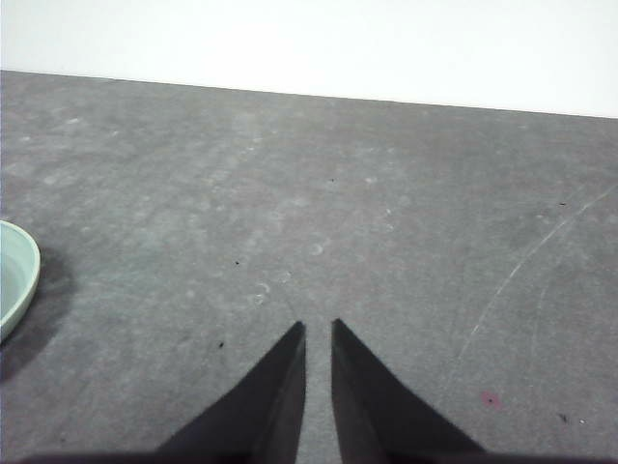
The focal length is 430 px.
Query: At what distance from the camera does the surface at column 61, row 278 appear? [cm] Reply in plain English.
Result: In camera coordinates, the surface at column 61, row 278 has a depth of 31.7 cm.
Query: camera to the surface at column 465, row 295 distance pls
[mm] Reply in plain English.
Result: The surface at column 465, row 295 is at a depth of 315 mm.
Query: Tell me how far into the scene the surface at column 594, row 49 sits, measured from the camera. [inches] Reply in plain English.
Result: The surface at column 594, row 49 is at a depth of 23.7 in.
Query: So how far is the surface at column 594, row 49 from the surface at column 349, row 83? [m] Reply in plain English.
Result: The distance of the surface at column 594, row 49 from the surface at column 349, row 83 is about 0.345 m.
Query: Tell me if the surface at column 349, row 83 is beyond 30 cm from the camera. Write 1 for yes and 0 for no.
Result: 1
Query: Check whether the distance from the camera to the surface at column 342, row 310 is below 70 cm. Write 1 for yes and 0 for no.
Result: 1
